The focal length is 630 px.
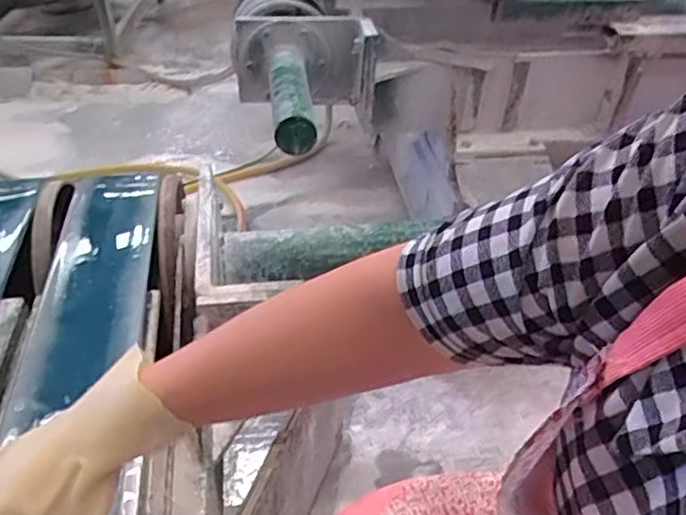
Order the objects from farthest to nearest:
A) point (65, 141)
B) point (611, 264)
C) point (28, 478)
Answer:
point (65, 141)
point (28, 478)
point (611, 264)

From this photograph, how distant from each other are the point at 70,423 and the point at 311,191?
1998mm

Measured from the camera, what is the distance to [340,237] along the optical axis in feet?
3.20

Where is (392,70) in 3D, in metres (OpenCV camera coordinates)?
(0.126, -0.482, 1.645)

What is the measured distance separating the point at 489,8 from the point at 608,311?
1.55 meters

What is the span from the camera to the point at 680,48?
170.9 cm

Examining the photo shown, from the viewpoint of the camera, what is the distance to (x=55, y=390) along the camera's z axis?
0.59m

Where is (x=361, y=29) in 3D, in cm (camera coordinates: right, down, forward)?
(4.6, -58.2, 163.0)

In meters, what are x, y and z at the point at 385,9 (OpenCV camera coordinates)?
(0.111, -0.652, 1.684)

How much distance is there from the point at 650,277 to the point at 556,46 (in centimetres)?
163.8

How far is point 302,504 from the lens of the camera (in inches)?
50.09

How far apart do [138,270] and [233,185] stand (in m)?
1.62

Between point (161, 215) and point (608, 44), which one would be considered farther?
point (608, 44)

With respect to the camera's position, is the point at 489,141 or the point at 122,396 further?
the point at 489,141

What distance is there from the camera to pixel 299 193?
2.34m

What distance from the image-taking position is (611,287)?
0.26 m

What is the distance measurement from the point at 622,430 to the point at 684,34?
1.77 meters

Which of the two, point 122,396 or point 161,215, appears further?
point 161,215

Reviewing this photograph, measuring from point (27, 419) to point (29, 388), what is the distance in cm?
3.2

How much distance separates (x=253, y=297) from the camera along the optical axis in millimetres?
762

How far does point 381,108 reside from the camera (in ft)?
5.54

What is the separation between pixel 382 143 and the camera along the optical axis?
7.944ft

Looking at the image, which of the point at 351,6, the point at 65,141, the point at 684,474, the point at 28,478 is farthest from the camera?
the point at 65,141
